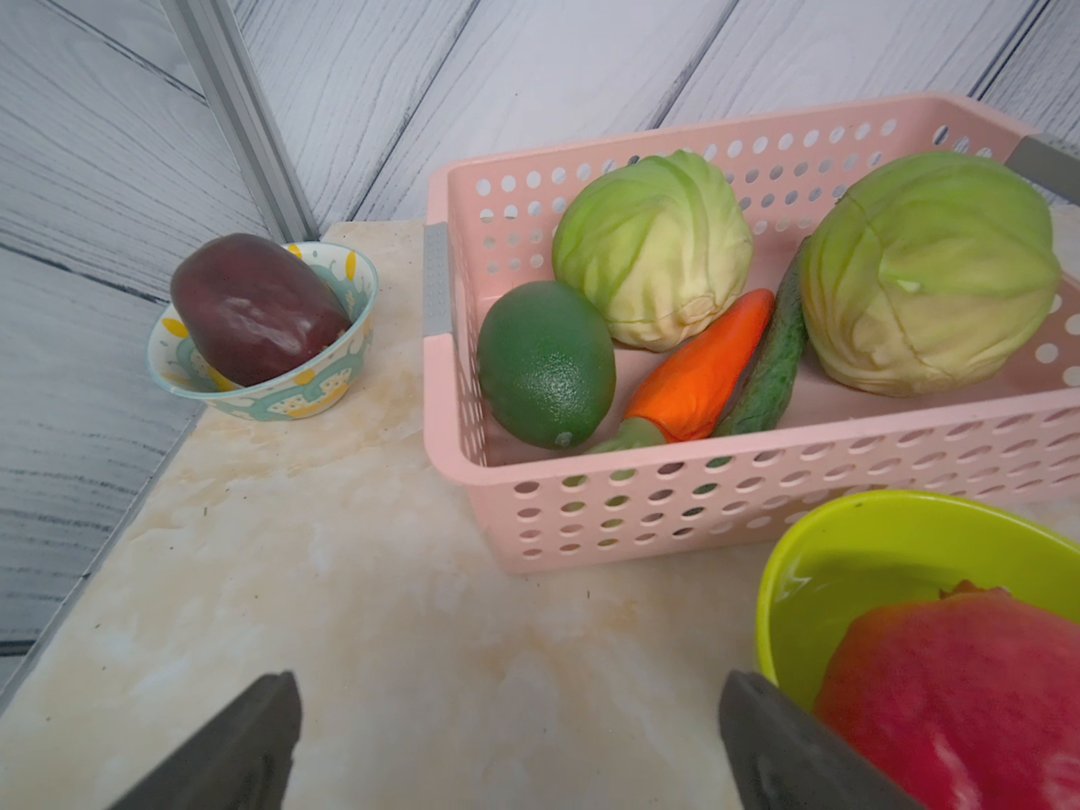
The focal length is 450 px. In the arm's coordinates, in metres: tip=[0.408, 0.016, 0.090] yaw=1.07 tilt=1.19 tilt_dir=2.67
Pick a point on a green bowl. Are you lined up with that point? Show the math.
Green bowl: at (885, 547)
Going straight down, the gripper lands at: (510, 743)
Offset right in the picture ≈ 0.125 m
Offset up in the picture ≈ 0.042 m
Picture right, in the arm's axes = (cos(yaw), sin(yaw)) = (cos(1.07), sin(1.07)) = (0.480, 0.877)
Picture up, in the arm's axes = (-sin(yaw), cos(yaw)) = (-0.877, 0.480)
Move = offset right * picture right + offset up * picture up = 0.125 * (0.480, 0.877) + 0.042 * (-0.877, 0.480) = (0.023, 0.130) m
New position = tip + move = (0.408, 0.016) + (0.023, 0.130) = (0.431, 0.146) m
Length of the move = sqrt(0.023^2 + 0.130^2) = 0.132 m
Lined up (within 0.02 m)? 0.132 >= 0.02, so no
